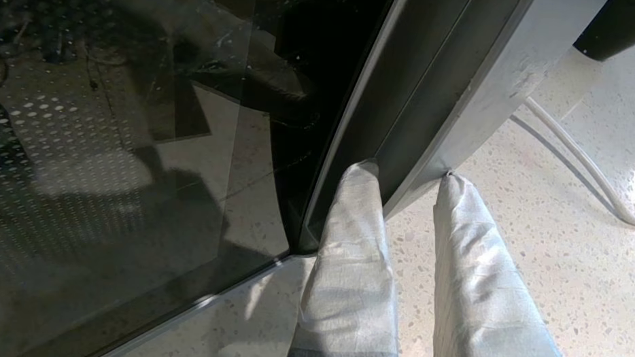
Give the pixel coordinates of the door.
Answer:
(444,68)

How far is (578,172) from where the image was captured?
0.366 metres

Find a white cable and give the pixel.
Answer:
(606, 185)

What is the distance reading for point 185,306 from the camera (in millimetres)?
216

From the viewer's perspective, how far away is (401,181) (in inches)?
5.53

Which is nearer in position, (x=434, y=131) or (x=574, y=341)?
(x=434, y=131)

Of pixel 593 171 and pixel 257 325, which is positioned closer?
pixel 257 325

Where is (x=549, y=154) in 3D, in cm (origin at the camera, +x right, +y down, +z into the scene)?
(20.7, -2.2, 36.9)

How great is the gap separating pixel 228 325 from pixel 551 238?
243 millimetres

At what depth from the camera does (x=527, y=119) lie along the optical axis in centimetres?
38.6

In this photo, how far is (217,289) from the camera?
224mm

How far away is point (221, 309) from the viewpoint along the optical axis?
22.0cm

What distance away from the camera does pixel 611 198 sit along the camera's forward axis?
1.152 ft

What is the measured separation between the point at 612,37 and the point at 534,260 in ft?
0.920

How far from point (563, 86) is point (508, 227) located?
222 millimetres

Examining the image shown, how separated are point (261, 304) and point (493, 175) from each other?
0.211m

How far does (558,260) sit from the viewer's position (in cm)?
30.1

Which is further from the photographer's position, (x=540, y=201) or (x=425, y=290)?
(x=540, y=201)

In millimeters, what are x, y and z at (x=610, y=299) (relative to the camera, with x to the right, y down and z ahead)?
(216, 89, 293)
